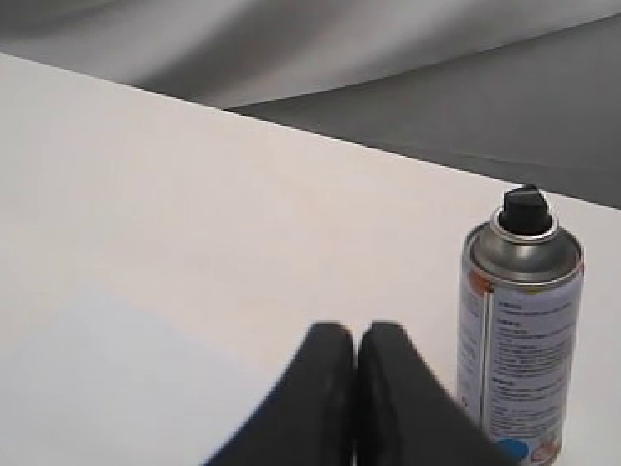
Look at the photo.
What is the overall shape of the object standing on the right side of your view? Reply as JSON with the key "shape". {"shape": "cylinder"}
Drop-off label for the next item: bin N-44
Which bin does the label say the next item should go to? Bin N-44
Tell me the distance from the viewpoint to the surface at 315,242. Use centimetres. 68.2 centimetres
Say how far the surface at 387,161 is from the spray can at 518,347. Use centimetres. 39.8 centimetres
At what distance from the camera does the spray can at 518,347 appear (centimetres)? 41.9 centimetres
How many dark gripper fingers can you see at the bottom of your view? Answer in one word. Two
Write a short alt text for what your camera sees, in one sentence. A metal spray can with a black top stands on a pale table in front of a robot's dark gripper.
